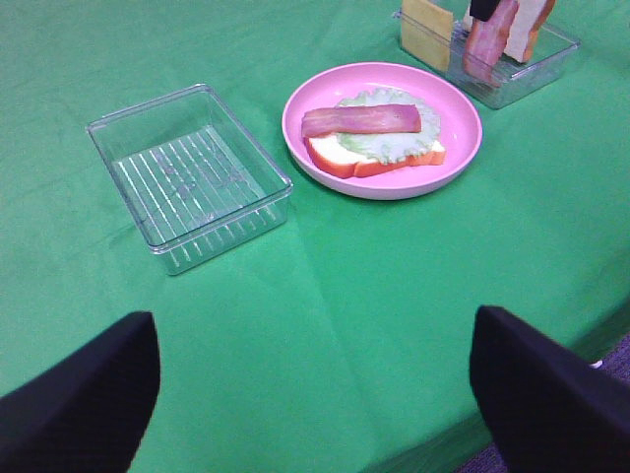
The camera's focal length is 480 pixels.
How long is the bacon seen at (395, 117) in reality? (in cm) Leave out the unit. 12.6
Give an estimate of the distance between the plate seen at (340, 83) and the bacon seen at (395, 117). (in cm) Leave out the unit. 10.1
